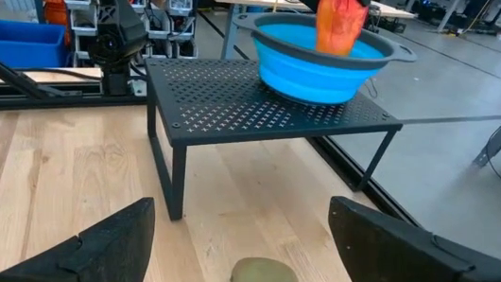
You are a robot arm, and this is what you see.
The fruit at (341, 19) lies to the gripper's right.
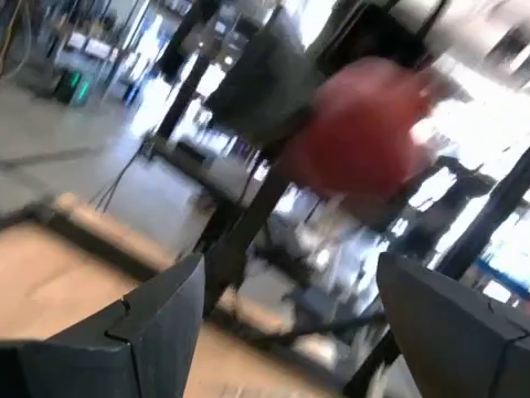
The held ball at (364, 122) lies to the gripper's right.
